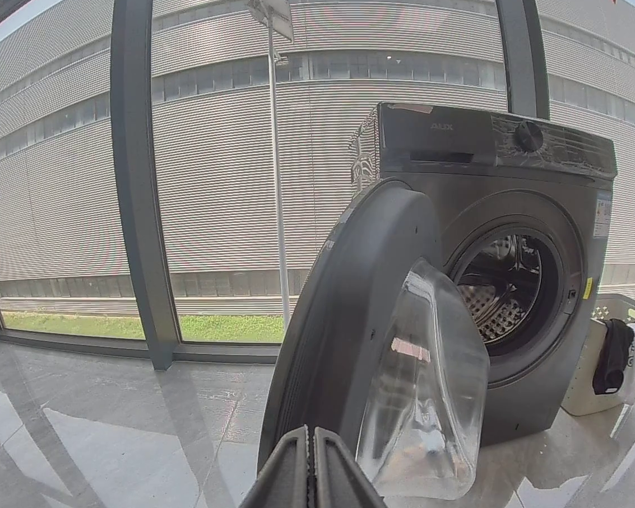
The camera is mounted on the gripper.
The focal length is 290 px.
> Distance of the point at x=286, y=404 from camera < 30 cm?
yes
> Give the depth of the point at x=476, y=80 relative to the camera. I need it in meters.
I'd say 0.967 m.
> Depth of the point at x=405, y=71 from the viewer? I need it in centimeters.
Somewhere near 97.5 cm.
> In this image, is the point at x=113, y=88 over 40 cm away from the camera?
yes
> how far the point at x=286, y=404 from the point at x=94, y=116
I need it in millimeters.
Close to 1444 mm.
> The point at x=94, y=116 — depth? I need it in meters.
About 1.004 m.
